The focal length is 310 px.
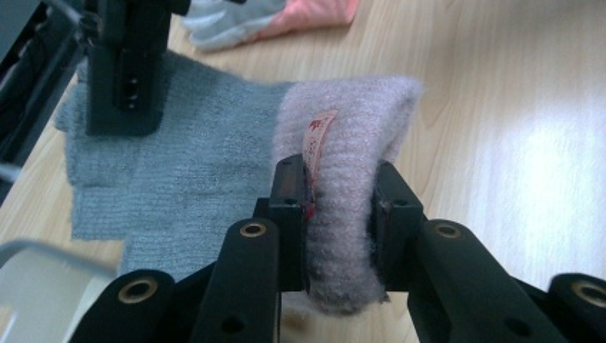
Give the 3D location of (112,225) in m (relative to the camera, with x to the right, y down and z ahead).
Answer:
(-0.100, 0.028, 0.161)

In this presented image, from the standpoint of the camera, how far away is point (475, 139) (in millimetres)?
240

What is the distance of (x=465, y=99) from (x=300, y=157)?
0.21m

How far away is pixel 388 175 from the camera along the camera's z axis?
3.64 inches

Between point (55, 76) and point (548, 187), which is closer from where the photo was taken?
point (548, 187)

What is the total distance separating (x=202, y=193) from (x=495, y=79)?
24.4cm

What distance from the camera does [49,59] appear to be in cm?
157.8

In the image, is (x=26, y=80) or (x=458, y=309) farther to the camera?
(x=26, y=80)

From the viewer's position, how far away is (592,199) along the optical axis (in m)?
0.20

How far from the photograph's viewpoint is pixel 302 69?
315 millimetres

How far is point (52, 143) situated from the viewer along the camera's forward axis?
0.40m

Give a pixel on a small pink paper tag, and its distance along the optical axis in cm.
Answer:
(315,139), 10.3 cm

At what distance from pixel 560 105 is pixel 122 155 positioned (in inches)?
11.63

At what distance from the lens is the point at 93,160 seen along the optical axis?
5.65 inches

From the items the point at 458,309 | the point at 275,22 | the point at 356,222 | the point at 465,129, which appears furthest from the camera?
the point at 275,22

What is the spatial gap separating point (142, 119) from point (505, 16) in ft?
1.00

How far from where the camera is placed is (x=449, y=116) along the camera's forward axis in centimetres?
25.2

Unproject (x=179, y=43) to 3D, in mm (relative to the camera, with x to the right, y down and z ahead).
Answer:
(-156, -162, 389)
